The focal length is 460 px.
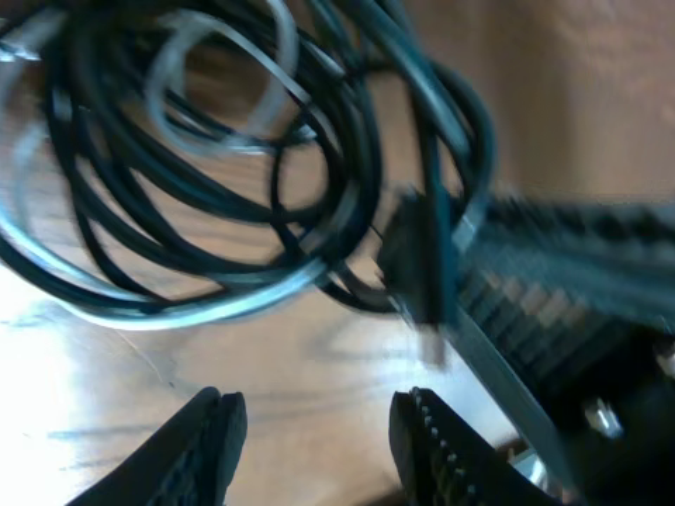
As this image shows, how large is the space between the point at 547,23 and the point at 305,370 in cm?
29.5

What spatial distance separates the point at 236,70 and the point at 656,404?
0.179 m

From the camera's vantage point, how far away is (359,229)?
0.134 m

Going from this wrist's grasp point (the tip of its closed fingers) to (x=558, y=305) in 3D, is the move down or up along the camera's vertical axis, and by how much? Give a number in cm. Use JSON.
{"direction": "up", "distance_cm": 2.2}

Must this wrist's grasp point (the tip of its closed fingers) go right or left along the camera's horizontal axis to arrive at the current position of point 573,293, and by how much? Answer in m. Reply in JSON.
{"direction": "right", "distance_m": 0.053}

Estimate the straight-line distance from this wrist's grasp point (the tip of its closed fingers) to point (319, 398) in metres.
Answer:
0.201

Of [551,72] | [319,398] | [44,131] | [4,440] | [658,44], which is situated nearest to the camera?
[44,131]

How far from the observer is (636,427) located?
0.327 ft

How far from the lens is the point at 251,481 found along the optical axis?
0.269 meters

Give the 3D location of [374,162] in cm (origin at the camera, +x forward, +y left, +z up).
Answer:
(13.7, -1.1, 2.7)

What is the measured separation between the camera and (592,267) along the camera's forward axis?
0.296ft

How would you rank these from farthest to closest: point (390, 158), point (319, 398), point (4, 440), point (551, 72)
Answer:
point (551, 72)
point (319, 398)
point (390, 158)
point (4, 440)

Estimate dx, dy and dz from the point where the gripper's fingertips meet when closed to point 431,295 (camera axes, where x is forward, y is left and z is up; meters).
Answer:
(0.013, -0.027, 0.024)

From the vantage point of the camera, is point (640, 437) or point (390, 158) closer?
point (640, 437)

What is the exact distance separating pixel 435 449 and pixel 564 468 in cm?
5.4

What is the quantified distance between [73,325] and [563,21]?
1.233ft

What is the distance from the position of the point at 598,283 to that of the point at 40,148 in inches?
6.70

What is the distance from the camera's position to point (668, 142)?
1.900 feet

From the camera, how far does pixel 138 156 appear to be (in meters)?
0.144

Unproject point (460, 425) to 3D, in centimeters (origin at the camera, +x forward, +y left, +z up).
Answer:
(7.6, -2.0, -2.8)

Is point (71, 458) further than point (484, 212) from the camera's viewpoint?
Yes

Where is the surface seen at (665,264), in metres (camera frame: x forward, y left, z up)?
(0.089, -0.062, -0.002)

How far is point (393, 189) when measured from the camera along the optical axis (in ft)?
0.901

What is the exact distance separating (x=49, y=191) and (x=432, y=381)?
1.008 ft

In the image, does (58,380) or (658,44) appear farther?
(658,44)

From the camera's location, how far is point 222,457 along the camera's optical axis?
0.293 ft

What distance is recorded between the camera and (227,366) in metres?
0.233
